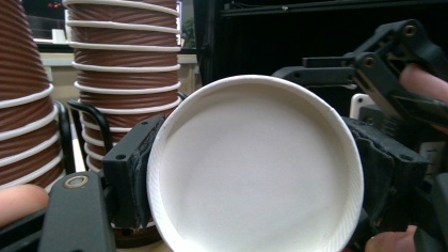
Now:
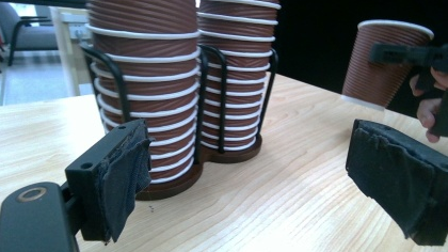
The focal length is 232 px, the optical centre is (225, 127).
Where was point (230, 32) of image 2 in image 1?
[109, 85]
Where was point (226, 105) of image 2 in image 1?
hidden
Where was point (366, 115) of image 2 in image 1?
hidden
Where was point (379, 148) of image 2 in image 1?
on the gripper
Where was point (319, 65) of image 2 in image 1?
hidden
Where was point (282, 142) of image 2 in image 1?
hidden
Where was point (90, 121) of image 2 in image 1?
out of view
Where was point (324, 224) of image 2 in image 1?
out of view
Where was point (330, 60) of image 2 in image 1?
hidden
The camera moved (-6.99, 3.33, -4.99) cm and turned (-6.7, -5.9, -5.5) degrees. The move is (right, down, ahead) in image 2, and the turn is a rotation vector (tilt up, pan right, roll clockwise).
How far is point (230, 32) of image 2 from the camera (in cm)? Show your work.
In image 1: (109, 85)
Lens distortion: small
Corrected for the turn = (109, 85) rotated by (6.7, 5.9, 5.5) degrees = (140, 49)
Disparity in x = 140 - 230 = -90 px
Pixels from centre = 140 - 225 = -85 px
Depth = (focal length · move right - pixels from centre · move ahead) / disparity = (232 · (-6.99) - (-85) · (-4.99)) / (-90) = (-1621.68 - 424.15) / (-90) = -2045.83 / (-90) = 22.7 cm
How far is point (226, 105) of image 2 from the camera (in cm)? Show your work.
In image 1: hidden, so can't triangulate
Depth by eye ≈ 25.4 cm
